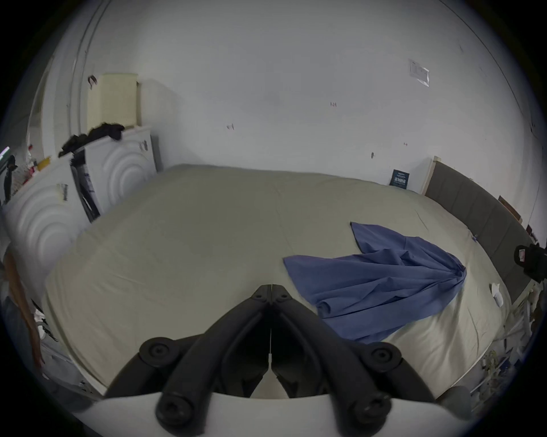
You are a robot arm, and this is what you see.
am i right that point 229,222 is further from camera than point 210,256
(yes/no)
yes
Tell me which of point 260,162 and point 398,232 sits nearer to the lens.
point 398,232
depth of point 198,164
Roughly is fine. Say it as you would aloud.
one hundred eight centimetres
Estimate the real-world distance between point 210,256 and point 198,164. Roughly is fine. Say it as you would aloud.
ninety-six centimetres
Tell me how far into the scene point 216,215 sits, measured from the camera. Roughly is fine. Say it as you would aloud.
fifty-one centimetres
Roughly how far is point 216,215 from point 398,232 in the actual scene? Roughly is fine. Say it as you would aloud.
sixty-three centimetres
